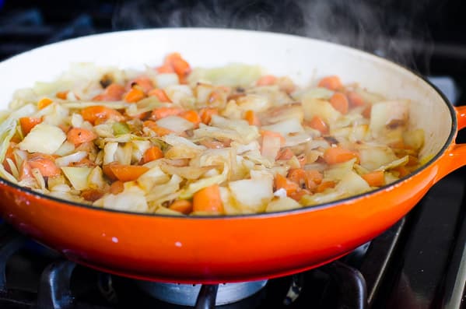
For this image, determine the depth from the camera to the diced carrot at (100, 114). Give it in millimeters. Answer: Approximately 577mm.
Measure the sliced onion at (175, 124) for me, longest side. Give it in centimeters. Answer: Approximately 2.6cm.
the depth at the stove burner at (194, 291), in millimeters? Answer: Estimated at 509mm.
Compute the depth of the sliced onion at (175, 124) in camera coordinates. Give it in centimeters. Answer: Somewhere near 56.7cm.
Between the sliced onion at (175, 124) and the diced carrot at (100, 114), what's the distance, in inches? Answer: About 2.1in, straight-line.
